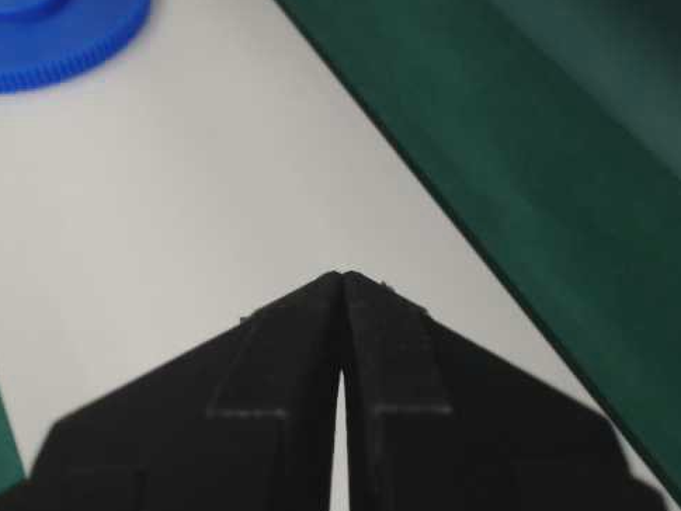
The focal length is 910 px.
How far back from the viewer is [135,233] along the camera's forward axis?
43.3cm

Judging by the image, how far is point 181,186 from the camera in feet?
1.479

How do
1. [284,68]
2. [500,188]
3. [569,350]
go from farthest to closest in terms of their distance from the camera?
1. [284,68]
2. [500,188]
3. [569,350]

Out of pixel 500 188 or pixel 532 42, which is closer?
pixel 500 188

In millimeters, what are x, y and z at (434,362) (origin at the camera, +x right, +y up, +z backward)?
(11, -12, -104)

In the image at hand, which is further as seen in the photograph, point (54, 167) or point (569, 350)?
point (54, 167)

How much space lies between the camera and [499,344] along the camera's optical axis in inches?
15.01

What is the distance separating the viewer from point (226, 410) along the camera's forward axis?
0.089 metres

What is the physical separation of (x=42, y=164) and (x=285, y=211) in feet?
0.430

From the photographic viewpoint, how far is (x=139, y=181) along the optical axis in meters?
0.454

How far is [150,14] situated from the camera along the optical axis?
53.7 cm

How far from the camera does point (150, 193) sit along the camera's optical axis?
0.449 m

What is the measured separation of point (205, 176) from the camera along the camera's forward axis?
1.489 ft

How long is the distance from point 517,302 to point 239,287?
4.86 inches

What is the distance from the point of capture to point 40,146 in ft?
1.555

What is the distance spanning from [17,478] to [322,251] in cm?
16.1

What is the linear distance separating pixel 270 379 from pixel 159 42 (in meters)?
0.455

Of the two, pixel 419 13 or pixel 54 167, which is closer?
pixel 54 167

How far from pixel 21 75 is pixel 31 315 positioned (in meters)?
0.155

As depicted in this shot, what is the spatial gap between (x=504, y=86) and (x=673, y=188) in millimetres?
105

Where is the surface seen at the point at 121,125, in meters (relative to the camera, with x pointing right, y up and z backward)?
(-0.115, 0.068, -0.480)

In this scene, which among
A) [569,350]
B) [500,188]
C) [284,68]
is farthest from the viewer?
[284,68]

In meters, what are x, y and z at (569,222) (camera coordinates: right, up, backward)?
(0.107, 0.015, -0.425)
